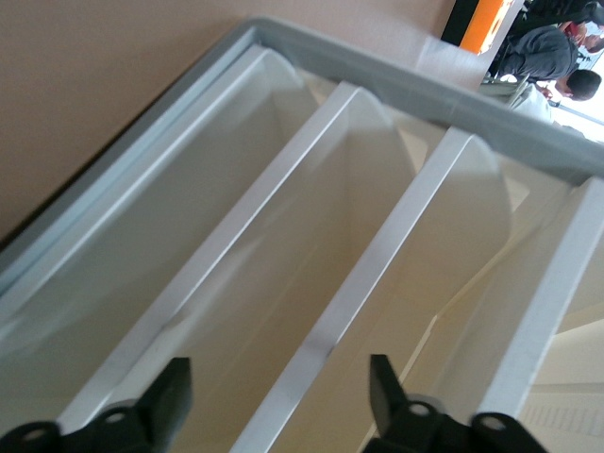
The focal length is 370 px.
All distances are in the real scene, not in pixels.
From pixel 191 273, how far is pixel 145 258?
0.065 m

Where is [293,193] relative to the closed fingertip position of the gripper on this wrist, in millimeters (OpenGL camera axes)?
(4, 83, -40)

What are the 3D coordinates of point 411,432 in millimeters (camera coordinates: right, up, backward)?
(29, -55, -98)

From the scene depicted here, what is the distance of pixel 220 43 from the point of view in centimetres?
22.1

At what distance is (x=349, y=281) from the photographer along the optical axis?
156mm

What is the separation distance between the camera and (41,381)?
7.30 inches

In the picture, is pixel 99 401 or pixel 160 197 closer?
pixel 99 401

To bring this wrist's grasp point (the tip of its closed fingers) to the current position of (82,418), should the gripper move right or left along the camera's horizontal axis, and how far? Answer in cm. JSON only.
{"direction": "left", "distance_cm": 7.6}

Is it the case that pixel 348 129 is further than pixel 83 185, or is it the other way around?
pixel 348 129

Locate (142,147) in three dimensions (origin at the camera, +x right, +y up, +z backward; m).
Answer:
(-0.088, 0.045, -0.198)

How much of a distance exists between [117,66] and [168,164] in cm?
5.3

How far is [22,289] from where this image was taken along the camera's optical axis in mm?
172

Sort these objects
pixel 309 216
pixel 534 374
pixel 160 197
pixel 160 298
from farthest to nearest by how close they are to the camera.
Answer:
pixel 309 216 → pixel 160 197 → pixel 160 298 → pixel 534 374

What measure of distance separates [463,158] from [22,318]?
0.775 feet

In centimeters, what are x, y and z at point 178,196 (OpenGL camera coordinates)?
(-7.5, 2.0, -21.7)

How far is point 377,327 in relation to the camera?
1.411ft

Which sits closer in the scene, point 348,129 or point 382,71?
point 382,71

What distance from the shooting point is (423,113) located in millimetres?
195

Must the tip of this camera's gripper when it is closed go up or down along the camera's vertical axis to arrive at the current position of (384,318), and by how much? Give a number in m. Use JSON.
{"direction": "down", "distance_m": 0.042}

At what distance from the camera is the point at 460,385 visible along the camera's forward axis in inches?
6.60

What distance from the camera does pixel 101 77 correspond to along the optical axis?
177 mm

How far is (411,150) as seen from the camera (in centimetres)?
21.7

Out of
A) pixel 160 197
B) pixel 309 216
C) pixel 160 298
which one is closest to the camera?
pixel 160 298

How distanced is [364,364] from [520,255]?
10.45 inches

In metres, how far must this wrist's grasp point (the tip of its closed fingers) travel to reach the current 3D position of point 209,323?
0.057

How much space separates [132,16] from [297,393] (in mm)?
187

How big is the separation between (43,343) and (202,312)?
81 mm
